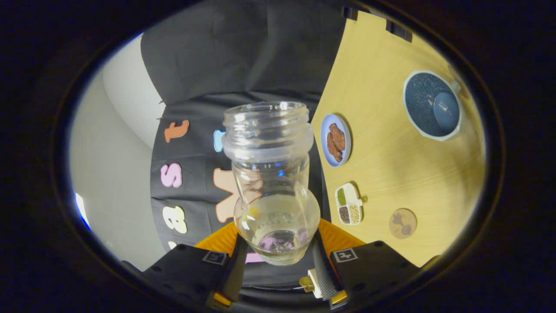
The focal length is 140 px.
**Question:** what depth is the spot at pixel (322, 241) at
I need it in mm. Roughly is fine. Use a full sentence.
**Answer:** Along the camera's viewing axis, the spot at pixel (322, 241) is 91 mm out.

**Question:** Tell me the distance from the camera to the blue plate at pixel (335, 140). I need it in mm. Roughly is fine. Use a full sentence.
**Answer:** The blue plate at pixel (335, 140) appears at a camera distance of 458 mm.

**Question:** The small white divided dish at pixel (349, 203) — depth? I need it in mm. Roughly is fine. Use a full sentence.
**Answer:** The camera is separated from the small white divided dish at pixel (349, 203) by 393 mm.

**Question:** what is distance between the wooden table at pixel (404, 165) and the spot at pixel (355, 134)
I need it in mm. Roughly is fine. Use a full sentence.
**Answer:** The vector from the wooden table at pixel (404, 165) to the spot at pixel (355, 134) has a length of 193 mm.

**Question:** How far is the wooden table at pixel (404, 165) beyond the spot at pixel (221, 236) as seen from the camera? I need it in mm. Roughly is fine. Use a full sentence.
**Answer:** The additional distance from the camera to the wooden table at pixel (404, 165), beyond the spot at pixel (221, 236), is 102 mm.

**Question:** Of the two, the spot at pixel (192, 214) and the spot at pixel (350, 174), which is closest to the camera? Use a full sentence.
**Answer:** Checking the spot at pixel (192, 214) against the spot at pixel (350, 174), the one with less depth is the spot at pixel (350, 174).

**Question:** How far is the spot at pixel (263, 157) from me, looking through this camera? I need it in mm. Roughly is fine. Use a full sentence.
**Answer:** The range from the camera to the spot at pixel (263, 157) is 67 mm.

